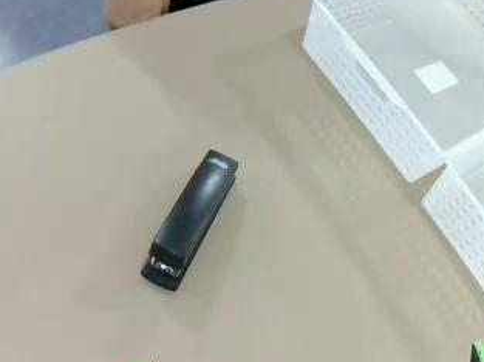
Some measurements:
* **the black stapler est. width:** 3 centimeters.
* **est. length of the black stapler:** 12 centimeters.
